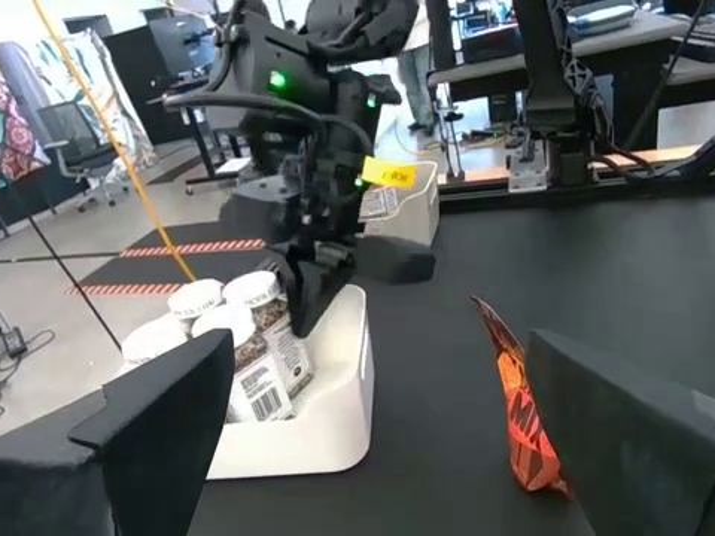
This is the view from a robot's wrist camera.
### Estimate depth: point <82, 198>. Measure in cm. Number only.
504.0

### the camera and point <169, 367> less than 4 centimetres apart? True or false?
False.

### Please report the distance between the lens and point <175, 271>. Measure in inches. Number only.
112.4

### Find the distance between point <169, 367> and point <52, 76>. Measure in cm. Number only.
576.3

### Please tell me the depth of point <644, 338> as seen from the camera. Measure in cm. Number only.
39.9

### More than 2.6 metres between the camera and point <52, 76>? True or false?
True.

